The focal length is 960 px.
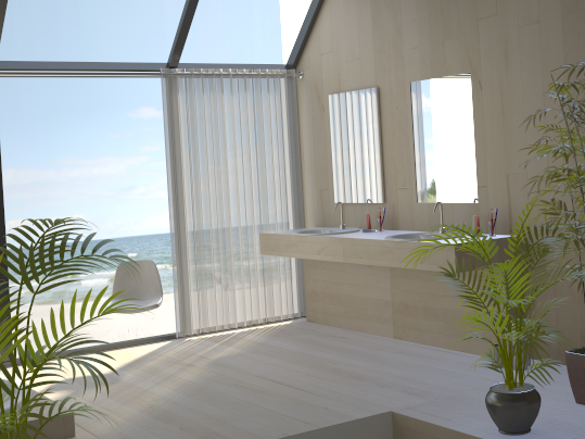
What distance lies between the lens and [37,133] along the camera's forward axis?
17134 millimetres

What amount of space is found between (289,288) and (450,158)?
2138 mm

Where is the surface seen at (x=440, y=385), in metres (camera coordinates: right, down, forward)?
(0.84, 0.94, 5.49)

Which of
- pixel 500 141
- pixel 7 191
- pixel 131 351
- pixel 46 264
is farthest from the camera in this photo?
pixel 7 191

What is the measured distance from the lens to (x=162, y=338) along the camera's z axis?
7583 mm

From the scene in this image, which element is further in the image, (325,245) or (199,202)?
(199,202)

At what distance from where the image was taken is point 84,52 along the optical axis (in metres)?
17.3

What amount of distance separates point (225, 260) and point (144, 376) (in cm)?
159

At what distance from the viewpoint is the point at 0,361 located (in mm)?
3241

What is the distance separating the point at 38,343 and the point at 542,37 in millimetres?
3642

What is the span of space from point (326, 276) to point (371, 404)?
2613mm

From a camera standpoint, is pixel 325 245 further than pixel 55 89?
No

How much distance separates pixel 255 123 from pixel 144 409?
10.2 ft

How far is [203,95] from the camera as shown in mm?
7582

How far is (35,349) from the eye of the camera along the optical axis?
56.6ft

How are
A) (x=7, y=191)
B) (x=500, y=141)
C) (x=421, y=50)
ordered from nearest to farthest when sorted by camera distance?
1. (x=500, y=141)
2. (x=421, y=50)
3. (x=7, y=191)

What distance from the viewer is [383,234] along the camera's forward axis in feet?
22.4

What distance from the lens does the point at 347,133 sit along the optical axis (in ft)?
24.6

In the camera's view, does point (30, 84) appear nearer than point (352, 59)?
No

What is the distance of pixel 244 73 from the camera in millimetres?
7768

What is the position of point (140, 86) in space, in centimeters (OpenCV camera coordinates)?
(-275, -242, 1762)

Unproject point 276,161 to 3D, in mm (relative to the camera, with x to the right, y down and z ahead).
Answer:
(-131, -482, 7961)

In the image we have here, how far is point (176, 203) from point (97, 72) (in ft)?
3.79
